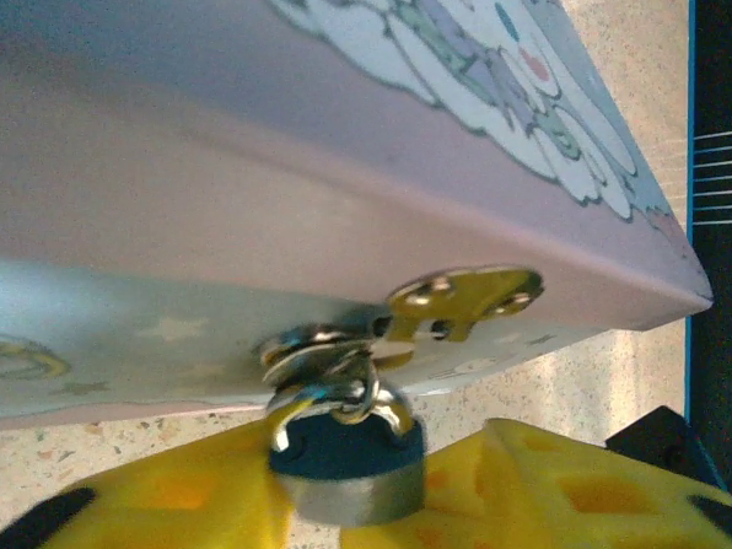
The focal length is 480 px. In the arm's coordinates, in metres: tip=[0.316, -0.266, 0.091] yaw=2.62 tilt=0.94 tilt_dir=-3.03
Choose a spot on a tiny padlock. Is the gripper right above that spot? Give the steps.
Tiny padlock: pixel (349, 475)
Where the gripper would land: (202, 383)
Gap right in the image ≈ -0.017 m, ignoring height (the point only appears right of the landing spot because of the viewpoint)
Gap up in the image ≈ 0.000 m
Image right, in the arm's axes = (cos(yaw), sin(yaw)) = (cos(2.62), sin(2.62)) = (-0.867, 0.498)
Image up, in the arm's axes = (-sin(yaw), cos(yaw)) = (-0.498, -0.867)
Move = gap right * image right + gap up * image up = -0.017 * (-0.867, 0.498) + 0.000 * (-0.498, -0.867) = (0.015, -0.008) m
New position = tip + move = (0.316, -0.266) + (0.015, -0.008) = (0.331, -0.274) m
Distance to move = sqrt(0.015^2 + (-0.008)^2) = 0.017 m
Lined up (within 0.02 m)? 0.017 < 0.02, so yes
